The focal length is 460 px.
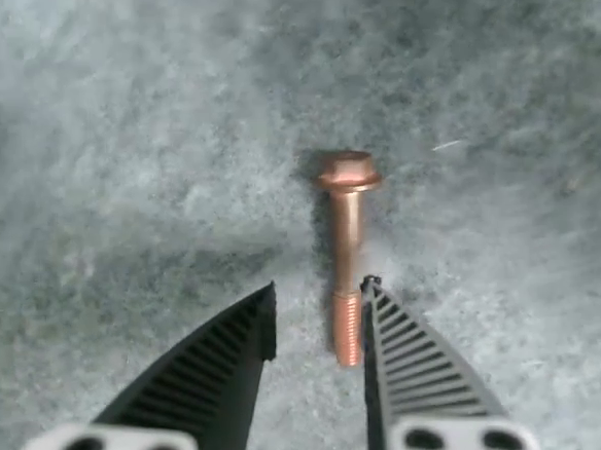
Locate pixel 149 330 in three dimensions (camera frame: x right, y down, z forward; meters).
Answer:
(-0.055, 0.038, 0.170)

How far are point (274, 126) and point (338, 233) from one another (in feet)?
0.13

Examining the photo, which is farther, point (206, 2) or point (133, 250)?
point (133, 250)

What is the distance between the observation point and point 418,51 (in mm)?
134

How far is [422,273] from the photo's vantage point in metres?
0.15

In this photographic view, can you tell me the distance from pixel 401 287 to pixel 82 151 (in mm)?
115

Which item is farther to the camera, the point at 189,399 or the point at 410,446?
the point at 189,399

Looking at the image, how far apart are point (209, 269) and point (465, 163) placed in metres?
0.09

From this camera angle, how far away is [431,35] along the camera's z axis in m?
0.13

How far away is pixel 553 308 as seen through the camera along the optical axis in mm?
153

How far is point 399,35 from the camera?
13.3cm

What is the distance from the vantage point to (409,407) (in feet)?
0.24

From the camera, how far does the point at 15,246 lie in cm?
16.5

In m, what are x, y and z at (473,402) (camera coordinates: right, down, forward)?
(0.028, 0.028, 0.075)

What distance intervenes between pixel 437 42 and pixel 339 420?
13.5 cm

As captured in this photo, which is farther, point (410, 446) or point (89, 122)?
point (89, 122)

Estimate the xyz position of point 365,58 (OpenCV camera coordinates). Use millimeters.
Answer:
(19, -49, 136)

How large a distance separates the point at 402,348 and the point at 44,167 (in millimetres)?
131

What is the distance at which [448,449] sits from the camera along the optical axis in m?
0.07

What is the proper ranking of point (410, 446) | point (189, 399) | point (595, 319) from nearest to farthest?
point (410, 446) < point (189, 399) < point (595, 319)

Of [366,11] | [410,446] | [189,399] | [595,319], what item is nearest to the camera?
[410,446]

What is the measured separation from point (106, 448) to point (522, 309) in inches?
5.21

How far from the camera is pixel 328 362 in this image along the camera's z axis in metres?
0.17
